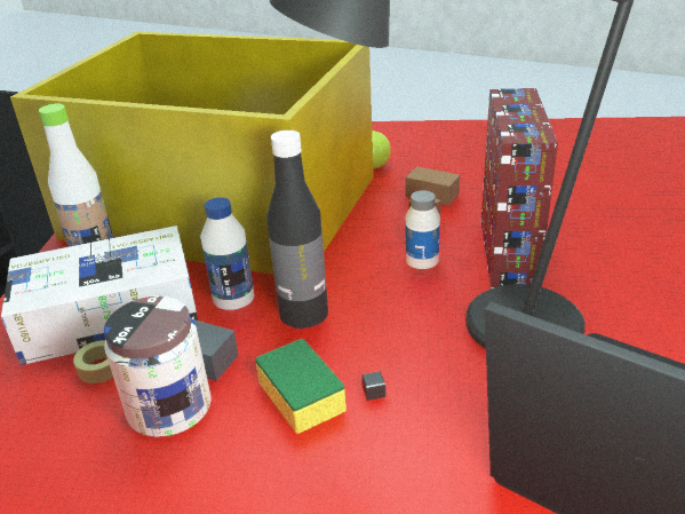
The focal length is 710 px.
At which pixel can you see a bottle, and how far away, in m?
(226, 257), 0.828 m

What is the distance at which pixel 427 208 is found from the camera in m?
0.882

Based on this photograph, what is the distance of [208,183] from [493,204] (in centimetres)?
35.2

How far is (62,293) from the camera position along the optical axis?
31.17 inches

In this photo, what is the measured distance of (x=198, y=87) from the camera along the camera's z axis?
45.48 inches

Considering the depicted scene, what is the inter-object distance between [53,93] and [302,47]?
0.363 m

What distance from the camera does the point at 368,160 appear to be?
3.649ft

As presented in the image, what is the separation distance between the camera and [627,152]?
117.2 centimetres

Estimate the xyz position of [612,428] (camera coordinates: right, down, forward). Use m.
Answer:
(0.185, 0.118, 0.489)

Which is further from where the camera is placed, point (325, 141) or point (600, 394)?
point (325, 141)

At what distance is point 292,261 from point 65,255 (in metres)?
0.296

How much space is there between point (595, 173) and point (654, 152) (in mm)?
129

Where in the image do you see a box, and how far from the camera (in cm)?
(88, 290), 79.5 cm

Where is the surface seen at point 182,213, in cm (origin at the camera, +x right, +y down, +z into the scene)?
(-21.2, -5.7, 92.6)

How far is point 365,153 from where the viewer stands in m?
1.090

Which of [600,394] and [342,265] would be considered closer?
[600,394]

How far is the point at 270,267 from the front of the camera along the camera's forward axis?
925mm

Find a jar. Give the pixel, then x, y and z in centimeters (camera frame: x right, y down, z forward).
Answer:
(157,365), at (-17.1, 10.0, 64.4)

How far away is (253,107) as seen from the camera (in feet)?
3.742
